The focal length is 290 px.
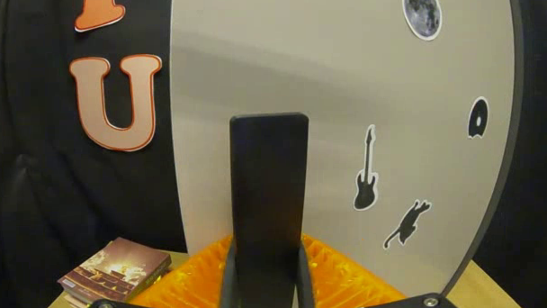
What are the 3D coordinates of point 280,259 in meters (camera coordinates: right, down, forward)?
(0.004, 0.062, 0.141)

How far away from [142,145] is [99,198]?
25.2cm

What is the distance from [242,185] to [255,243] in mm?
35

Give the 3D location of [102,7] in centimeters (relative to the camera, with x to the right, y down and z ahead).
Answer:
(-48.1, -44.7, 62.0)

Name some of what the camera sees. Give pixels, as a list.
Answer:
- pale white cabinet door [261,32]

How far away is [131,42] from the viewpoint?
64.6cm

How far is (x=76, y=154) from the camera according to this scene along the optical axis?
73.0 centimetres

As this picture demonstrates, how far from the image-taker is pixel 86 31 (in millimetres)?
637

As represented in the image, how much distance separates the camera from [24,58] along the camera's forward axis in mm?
654

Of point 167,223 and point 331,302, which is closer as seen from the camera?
point 331,302

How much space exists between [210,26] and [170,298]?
0.434ft

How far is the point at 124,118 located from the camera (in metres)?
0.698

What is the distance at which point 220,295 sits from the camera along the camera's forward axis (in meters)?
0.100

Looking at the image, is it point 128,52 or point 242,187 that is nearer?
point 242,187

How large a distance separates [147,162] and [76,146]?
249mm

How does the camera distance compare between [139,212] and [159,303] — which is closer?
[159,303]

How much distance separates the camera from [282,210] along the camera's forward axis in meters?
0.134

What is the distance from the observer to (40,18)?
62.2 centimetres
